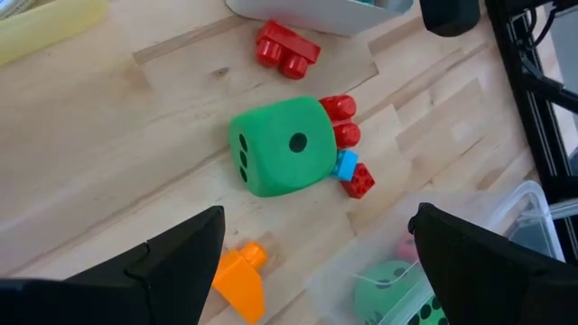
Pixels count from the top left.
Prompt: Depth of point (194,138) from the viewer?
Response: It's 29.1cm away.

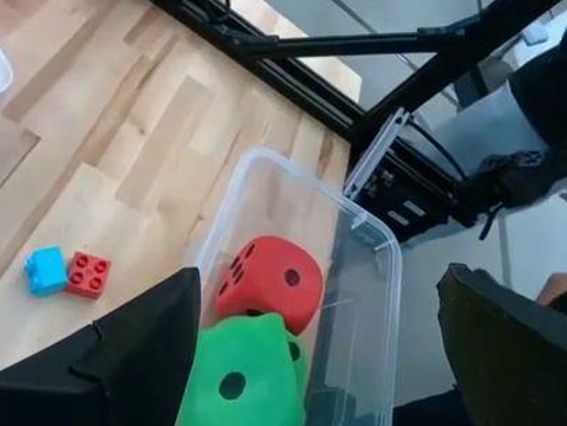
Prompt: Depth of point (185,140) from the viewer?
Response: It's 53.9cm away.

